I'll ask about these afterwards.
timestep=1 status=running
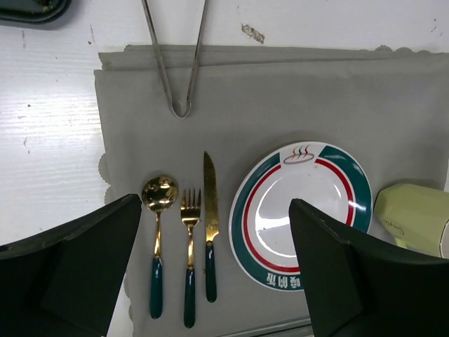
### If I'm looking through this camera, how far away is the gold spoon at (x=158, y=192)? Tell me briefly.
315 mm from the camera.

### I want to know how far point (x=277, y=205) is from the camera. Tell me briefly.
Maybe 355 mm.

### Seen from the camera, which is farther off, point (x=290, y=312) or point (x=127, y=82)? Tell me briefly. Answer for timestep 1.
point (x=290, y=312)

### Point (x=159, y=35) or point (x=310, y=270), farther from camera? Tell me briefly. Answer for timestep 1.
It would be point (x=159, y=35).

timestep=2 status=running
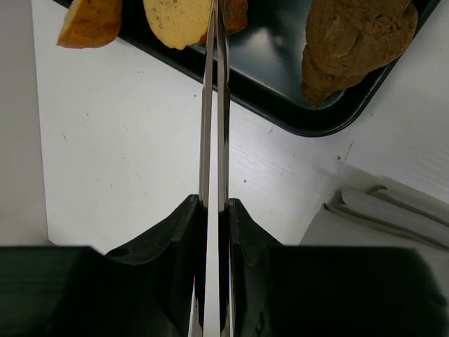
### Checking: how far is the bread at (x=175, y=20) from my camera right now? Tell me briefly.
Approximately 182 mm.

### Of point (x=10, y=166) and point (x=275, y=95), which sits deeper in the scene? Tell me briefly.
Probably point (x=10, y=166).

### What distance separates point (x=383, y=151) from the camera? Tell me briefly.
Its depth is about 211 mm.

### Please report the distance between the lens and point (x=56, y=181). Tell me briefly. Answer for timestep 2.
I'd say 417 mm.

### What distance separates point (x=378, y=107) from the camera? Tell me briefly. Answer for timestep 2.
It's 201 mm away.

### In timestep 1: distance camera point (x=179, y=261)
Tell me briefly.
342 mm or so.

